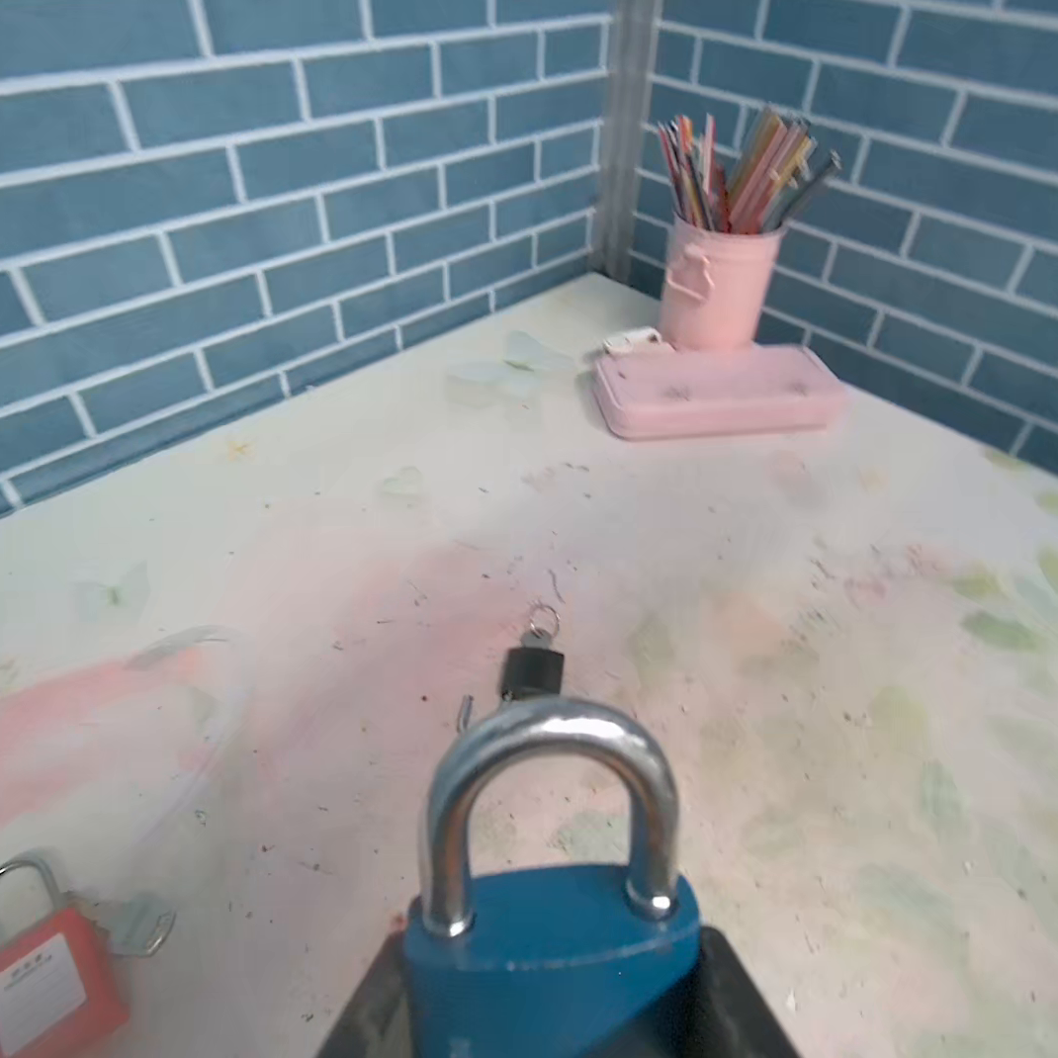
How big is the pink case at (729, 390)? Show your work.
Physical size ≈ 21.1 cm
Edge pixels: (597, 398), (841, 384)
Apparent size = sqrt((841 - 597)^2 + (398 - 384)^2) = 244 px
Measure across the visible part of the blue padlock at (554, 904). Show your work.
Physical size ≈ 3.7 cm
Edge pixels: (412, 904), (696, 904)
Apparent size = 696 - 412 = 284 px
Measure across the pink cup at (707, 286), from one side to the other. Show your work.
Physical size ≈ 8.7 cm
Edge pixels: (665, 281), (765, 294)
Apparent size = sqrt((765 - 665)^2 + (294 - 281)^2) = 101 px
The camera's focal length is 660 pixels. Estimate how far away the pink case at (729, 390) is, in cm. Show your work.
Distance from the camera = focal length * physical size / apparent size = 660 * 21.1 / 244 = 57.1 cm
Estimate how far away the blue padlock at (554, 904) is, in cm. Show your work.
Distance from the camera = focal length * physical size / apparent size = 660 * 3.7 / 284 = 8.6 cm
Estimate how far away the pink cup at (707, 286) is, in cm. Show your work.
Distance from the camera = focal length * physical size / apparent size = 660 * 8.7 / 101 = 56.9 cm
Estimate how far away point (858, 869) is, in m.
0.316
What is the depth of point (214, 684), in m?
0.369
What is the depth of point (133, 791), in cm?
32.5
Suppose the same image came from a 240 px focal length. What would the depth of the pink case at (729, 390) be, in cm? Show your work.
Distance from the camera = focal length * physical size / apparent size = 240 * 21.1 / 244 = 20.8 cm
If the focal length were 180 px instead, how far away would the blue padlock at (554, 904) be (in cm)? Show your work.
Distance from the camera = focal length * physical size / apparent size = 180 * 3.7 / 284 = 2.3 cm
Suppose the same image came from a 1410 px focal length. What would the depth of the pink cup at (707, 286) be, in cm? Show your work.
Distance from the camera = focal length * physical size / apparent size = 1410 * 8.7 / 101 = 121.5 cm
